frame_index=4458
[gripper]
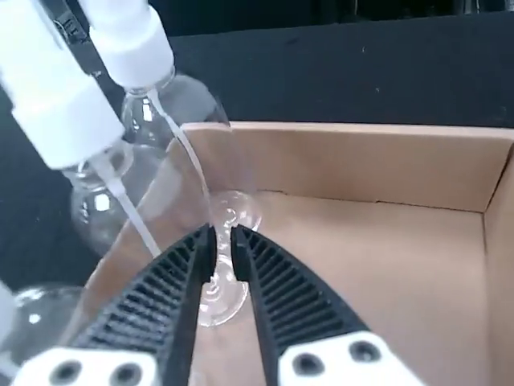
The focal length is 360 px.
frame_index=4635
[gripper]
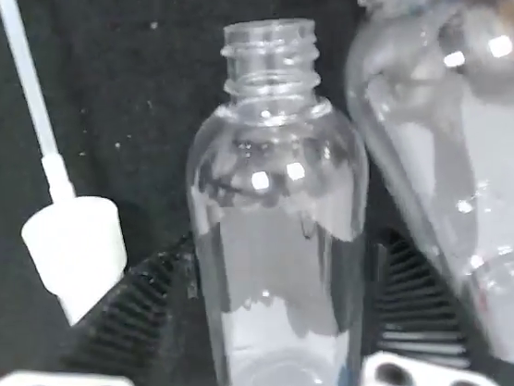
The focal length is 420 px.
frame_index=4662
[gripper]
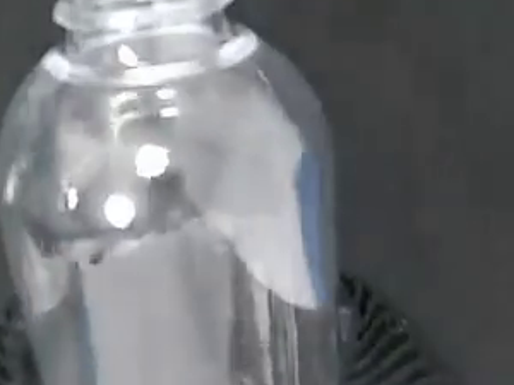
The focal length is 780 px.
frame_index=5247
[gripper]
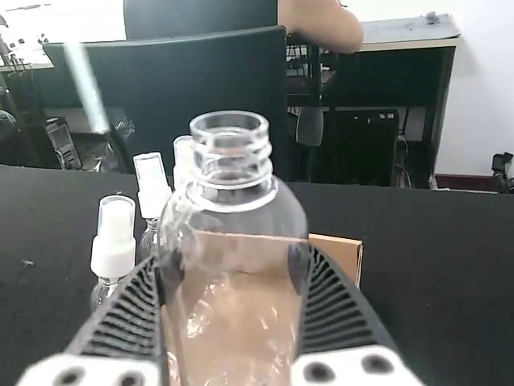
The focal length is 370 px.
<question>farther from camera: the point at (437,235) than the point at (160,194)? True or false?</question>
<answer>True.</answer>
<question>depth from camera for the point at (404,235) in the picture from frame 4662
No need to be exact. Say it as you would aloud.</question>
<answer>Nineteen centimetres.</answer>
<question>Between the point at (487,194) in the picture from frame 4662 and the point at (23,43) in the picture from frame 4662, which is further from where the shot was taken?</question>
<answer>The point at (487,194) in the picture from frame 4662.</answer>
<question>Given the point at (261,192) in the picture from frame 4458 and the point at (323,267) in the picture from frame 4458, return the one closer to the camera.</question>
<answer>The point at (323,267) in the picture from frame 4458.</answer>
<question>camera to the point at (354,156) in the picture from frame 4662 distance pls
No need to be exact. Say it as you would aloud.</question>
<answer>Eighteen centimetres.</answer>
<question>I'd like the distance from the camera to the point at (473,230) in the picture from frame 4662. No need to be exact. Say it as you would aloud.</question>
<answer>Nineteen centimetres.</answer>
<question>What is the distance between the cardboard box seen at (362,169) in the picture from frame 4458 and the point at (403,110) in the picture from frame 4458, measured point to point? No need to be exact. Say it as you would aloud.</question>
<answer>Seven centimetres.</answer>
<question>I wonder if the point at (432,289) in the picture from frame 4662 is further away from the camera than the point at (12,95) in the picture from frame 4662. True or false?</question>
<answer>True.</answer>
